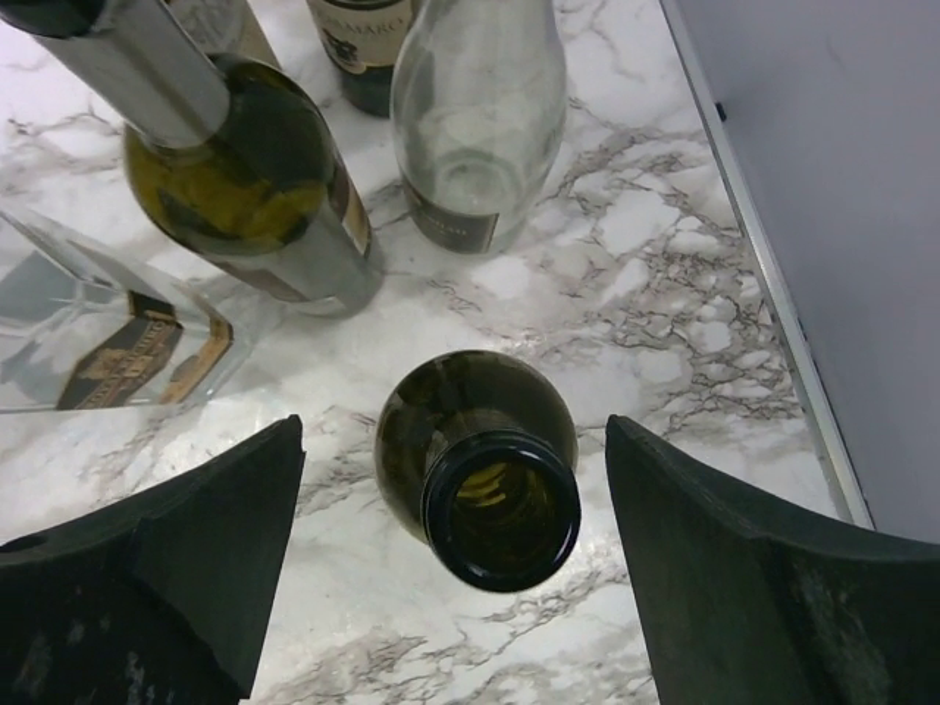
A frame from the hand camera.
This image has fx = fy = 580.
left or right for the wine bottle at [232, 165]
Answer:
Left.
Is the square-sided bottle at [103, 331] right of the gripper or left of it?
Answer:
Hmm, left.
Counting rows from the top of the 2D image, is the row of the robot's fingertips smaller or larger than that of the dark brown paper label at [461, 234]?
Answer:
The row number is larger for the robot's fingertips.
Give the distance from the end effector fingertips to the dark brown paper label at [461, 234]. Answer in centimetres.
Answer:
Roughly 19.4 centimetres.
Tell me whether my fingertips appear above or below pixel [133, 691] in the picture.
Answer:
The fingertips appear above pixel [133, 691] in the picture.
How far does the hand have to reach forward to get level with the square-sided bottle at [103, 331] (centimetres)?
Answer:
The square-sided bottle at [103, 331]: 6.9 centimetres.
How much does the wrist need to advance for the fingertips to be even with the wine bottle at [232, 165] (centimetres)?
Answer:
8.4 centimetres in the pointing direction.
